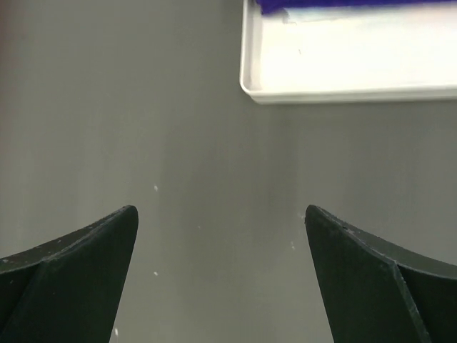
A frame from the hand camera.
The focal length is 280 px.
the white tray located at x=388, y=53 left/right from fingers	17 cm right
TCP to the white tray located at x=388, y=53 along tool axis	20 cm
